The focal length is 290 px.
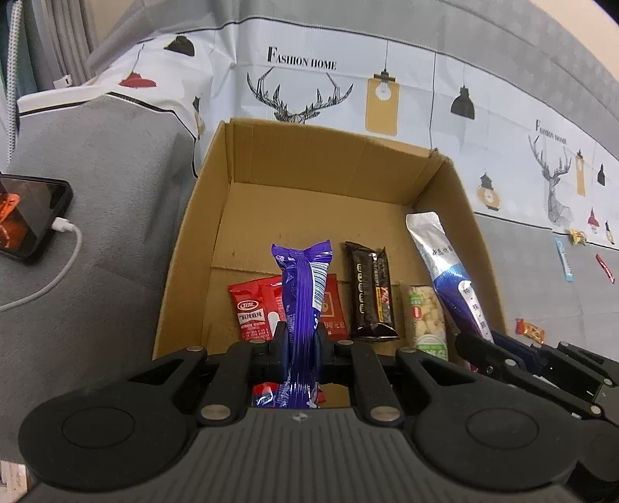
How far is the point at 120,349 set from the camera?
20.6 centimetres

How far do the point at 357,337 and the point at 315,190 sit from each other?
0.20 m

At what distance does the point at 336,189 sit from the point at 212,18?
0.41 meters

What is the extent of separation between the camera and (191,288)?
9.28 inches

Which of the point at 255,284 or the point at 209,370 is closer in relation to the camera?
the point at 209,370

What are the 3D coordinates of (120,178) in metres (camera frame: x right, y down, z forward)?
(-0.170, -0.074, 0.224)

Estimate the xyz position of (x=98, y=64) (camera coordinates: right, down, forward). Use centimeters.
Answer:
(-42.1, -40.1, 37.7)

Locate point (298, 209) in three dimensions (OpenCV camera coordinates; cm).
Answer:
(-0.5, -6.2, 36.6)

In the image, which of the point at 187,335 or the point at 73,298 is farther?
the point at 187,335

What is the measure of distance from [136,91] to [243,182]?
0.626 ft

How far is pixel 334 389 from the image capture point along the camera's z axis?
0.849 feet

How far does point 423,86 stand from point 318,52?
20.4 centimetres

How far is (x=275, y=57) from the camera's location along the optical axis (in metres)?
0.41

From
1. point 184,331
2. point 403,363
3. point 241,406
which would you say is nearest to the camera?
point 241,406

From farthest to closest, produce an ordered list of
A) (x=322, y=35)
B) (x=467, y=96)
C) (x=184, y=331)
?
(x=467, y=96), (x=322, y=35), (x=184, y=331)

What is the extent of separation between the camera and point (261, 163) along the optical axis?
346mm

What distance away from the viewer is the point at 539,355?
12.7 cm

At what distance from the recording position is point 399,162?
33.2cm

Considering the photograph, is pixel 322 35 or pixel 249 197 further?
pixel 322 35

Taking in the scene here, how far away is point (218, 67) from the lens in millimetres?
400

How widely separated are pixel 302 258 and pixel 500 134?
1.872ft

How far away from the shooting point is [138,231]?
0.24 meters

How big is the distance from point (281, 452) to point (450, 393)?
0.04m
